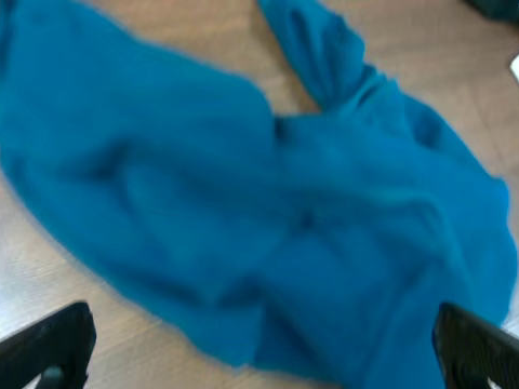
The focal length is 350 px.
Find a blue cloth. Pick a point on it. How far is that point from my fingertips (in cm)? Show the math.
Where the fingertips would meet: at (263, 319), depth: about 9.5 cm
Blue cloth: at (291, 230), depth: about 23.9 cm
Ahead = object depth - fingertip depth = 23.9 - 9.5 = 14.4 cm
Right of the fingertips: about 1.8 cm
Down from the fingertips: about -1.0 cm
Total distance = sqrt(ahead^2 + right^2 + down^2) = sqrt(14.4^2 + 1.8^2 + (-1.0)^2) = 14.5 cm
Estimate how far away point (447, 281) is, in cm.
24.9
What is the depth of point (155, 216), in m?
0.22
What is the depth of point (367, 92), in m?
0.30
